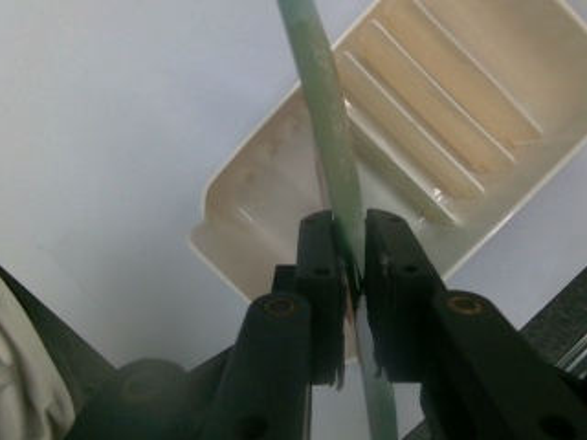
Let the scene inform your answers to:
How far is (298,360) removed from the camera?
0.060 metres

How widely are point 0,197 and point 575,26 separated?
423 mm

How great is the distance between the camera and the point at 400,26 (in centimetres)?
26.1

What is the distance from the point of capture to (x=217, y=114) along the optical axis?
1.022 feet

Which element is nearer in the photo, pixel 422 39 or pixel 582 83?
pixel 582 83

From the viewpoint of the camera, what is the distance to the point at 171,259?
0.331m

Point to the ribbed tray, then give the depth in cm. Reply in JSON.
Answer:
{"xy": [441, 120], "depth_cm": 27.7}

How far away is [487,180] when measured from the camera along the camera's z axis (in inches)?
10.47

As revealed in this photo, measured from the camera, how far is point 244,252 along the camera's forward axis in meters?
0.288

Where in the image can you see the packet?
(325, 138)

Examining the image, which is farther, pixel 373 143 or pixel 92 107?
pixel 92 107

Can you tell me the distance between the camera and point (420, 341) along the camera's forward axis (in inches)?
3.10

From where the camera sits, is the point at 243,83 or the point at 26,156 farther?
the point at 26,156

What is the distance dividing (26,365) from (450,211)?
0.482m

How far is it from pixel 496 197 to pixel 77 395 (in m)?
0.503

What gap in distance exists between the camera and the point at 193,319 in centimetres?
33.7

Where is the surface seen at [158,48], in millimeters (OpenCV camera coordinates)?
(-102, -131, 309)

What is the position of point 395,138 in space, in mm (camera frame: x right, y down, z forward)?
(76, -61, 292)

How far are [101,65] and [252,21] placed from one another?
122mm
